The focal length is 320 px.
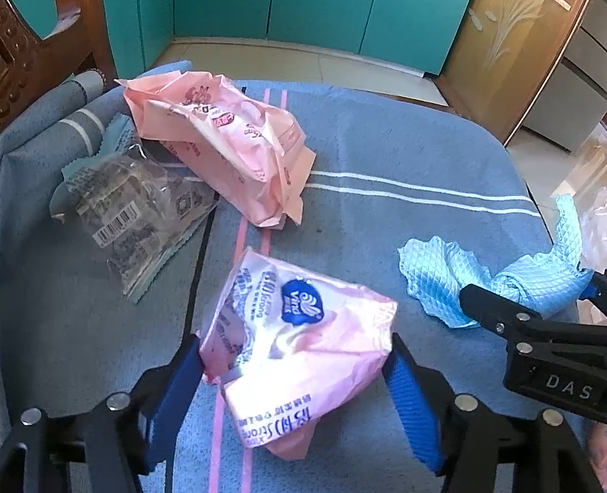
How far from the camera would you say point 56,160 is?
5.06 inches

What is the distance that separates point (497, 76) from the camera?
912 mm

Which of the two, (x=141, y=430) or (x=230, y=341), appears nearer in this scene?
(x=141, y=430)

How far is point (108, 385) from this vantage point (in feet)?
0.396

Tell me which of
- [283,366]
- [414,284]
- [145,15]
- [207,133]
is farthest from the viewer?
[145,15]

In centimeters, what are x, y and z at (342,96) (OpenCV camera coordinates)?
(3.5, -13.2, 26.0)

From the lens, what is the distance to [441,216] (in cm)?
20.9

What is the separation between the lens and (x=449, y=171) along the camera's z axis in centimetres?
23.3

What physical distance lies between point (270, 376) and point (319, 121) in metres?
0.198

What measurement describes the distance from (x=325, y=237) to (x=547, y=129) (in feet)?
5.997

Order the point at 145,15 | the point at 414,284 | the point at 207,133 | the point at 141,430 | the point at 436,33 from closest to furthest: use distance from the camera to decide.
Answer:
the point at 141,430
the point at 207,133
the point at 414,284
the point at 145,15
the point at 436,33

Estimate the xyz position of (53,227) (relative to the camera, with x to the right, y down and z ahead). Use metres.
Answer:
(-0.152, -0.013, 0.152)

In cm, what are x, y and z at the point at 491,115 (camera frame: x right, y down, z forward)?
(70.3, -49.5, 97.7)

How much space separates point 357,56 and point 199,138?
4.623ft

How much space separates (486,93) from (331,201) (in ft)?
3.915

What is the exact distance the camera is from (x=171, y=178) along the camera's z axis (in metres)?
0.157

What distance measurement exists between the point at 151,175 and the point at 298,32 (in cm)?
135.4

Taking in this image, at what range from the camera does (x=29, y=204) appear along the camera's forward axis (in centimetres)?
12.0

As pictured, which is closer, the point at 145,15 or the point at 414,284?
the point at 414,284

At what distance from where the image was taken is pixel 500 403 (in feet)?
0.467

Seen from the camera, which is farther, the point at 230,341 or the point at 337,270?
the point at 337,270

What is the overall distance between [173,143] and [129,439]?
16.6 cm

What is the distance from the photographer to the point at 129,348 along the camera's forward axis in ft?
0.436
